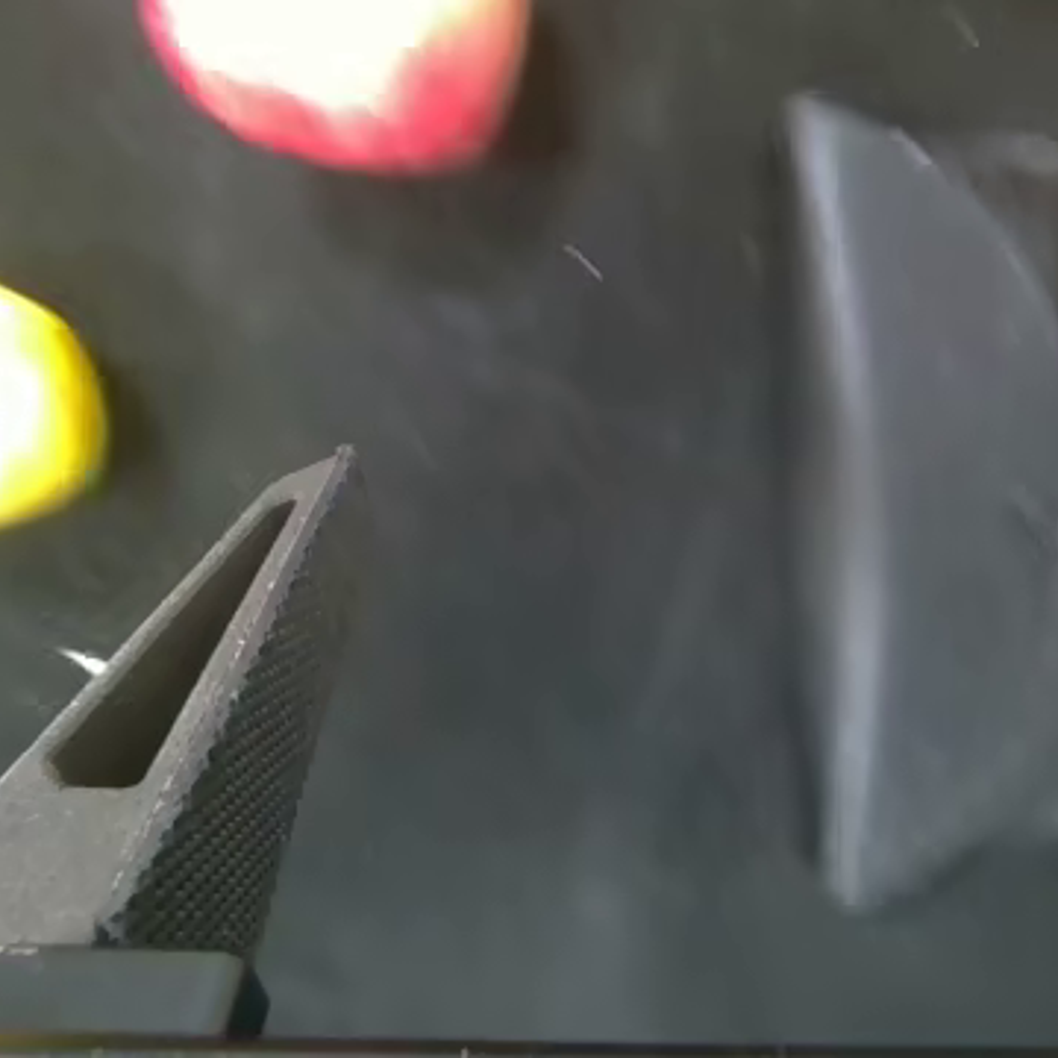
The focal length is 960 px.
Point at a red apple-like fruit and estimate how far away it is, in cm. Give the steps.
Position in the image: (360, 83)
Endpoints: (183, 86), (512, 86)
Span in pixels = 512 - 183 = 329 px
Real span ≈ 6.7 cm
Depth = focal length × real span / span in pixels = 960 × 6.7 / 329 = 19.6 cm
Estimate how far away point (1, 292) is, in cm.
21.7
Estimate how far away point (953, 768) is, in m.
0.212
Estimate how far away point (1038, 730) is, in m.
0.225
